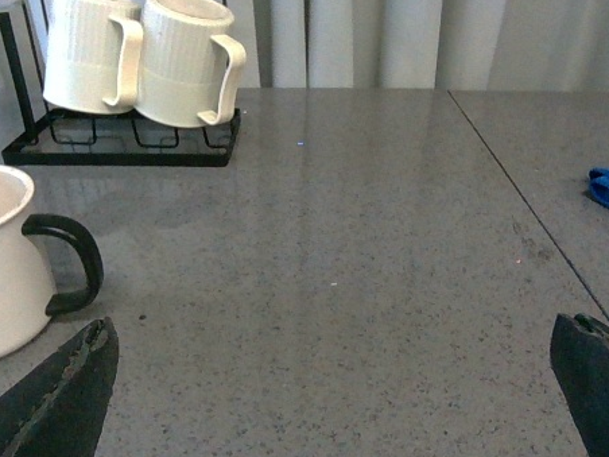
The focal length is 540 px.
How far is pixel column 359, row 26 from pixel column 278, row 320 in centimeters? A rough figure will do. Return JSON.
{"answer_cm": 46}
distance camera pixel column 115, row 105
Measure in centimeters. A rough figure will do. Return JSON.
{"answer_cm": 43}
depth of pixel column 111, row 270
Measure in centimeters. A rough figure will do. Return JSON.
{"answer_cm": 36}
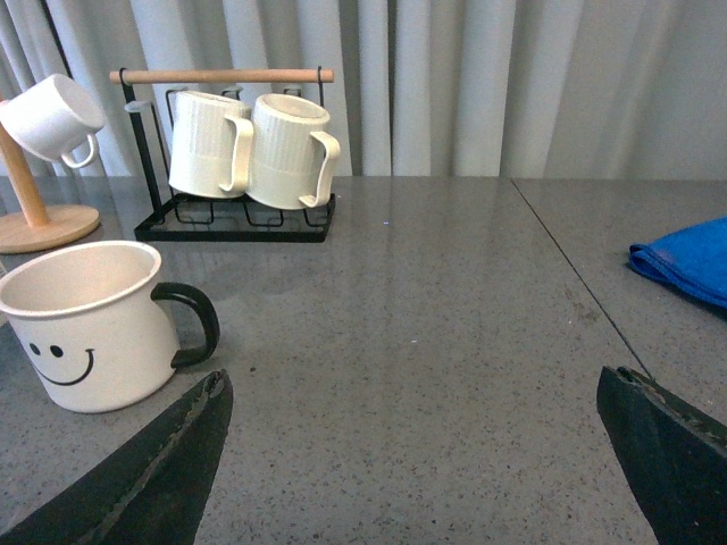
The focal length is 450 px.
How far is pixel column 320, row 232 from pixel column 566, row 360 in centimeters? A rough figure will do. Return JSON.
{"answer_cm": 28}
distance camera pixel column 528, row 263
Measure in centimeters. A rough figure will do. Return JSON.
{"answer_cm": 45}
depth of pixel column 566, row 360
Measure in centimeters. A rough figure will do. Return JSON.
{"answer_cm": 33}
